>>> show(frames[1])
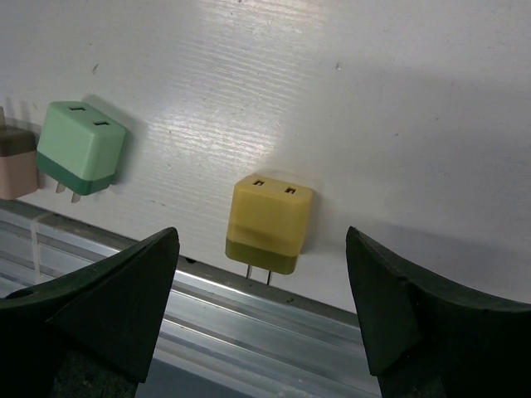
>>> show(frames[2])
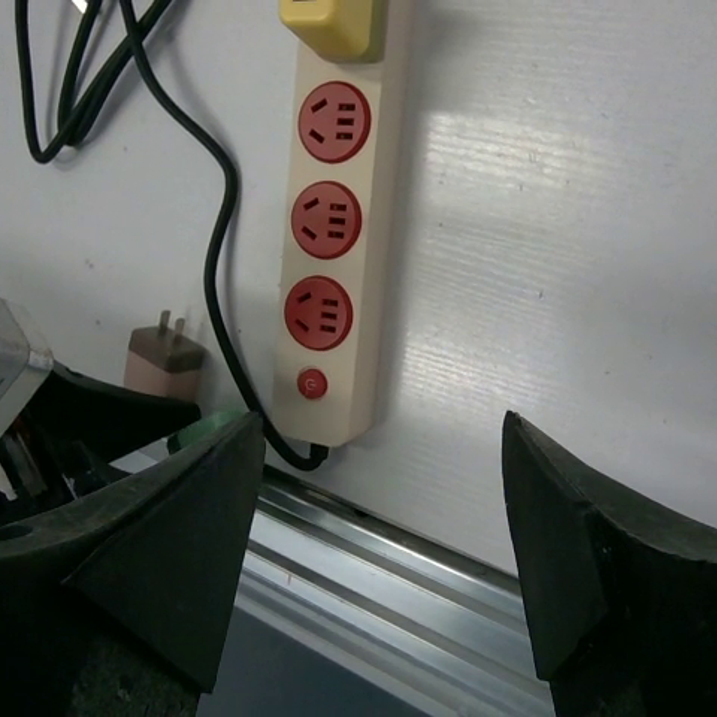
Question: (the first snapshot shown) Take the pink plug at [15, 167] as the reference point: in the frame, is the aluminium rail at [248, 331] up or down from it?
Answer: down

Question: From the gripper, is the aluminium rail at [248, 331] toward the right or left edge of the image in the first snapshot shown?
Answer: left

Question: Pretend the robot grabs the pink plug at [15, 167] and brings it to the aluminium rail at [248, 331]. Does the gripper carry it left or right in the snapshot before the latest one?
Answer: right

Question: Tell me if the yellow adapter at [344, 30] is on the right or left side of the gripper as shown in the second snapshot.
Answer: left

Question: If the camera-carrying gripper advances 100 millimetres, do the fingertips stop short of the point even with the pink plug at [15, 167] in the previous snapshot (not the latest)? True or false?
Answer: False.

